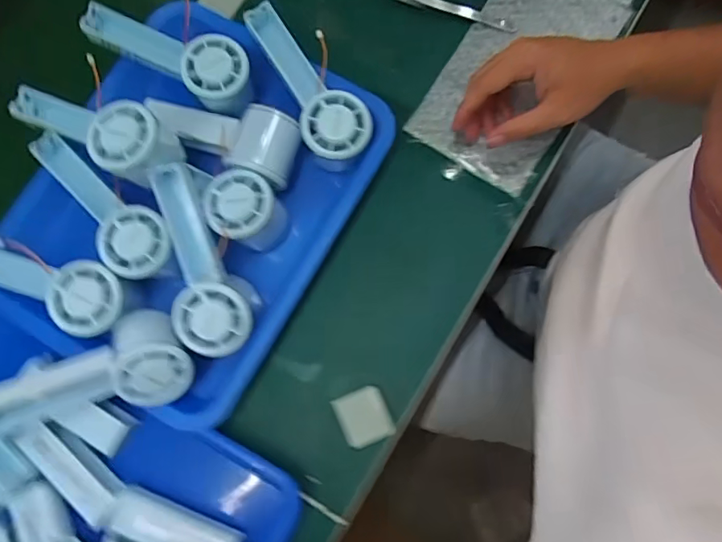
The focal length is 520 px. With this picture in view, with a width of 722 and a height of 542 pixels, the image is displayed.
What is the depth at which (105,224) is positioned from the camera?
43.8 centimetres

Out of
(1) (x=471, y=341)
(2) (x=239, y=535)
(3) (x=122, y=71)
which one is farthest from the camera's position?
(1) (x=471, y=341)

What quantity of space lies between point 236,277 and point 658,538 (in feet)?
1.164

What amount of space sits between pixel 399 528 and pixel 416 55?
0.950m

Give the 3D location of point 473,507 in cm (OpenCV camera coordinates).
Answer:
(24.0, 50.4, 112.0)

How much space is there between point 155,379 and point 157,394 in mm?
15

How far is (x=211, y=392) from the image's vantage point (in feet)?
1.453

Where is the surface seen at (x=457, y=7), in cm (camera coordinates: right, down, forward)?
(9.6, -26.0, 50.5)

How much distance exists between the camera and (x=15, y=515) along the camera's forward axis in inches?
17.03

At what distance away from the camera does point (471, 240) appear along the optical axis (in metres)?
0.474

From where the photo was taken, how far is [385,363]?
0.476 meters

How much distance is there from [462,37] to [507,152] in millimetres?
124

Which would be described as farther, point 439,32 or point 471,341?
point 471,341

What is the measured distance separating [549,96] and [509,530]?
98.4 centimetres

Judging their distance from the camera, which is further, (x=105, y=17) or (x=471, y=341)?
(x=471, y=341)

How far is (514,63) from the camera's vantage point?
408mm

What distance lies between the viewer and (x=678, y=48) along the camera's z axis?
0.396 metres

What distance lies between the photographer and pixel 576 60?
400mm

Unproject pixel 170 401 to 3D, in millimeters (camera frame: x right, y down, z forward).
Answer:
(-153, 105, 426)

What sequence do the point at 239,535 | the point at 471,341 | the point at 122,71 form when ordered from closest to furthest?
the point at 239,535 < the point at 122,71 < the point at 471,341

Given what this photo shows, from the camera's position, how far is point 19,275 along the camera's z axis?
0.440 metres

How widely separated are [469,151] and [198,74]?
251 mm

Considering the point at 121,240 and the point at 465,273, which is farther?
the point at 465,273
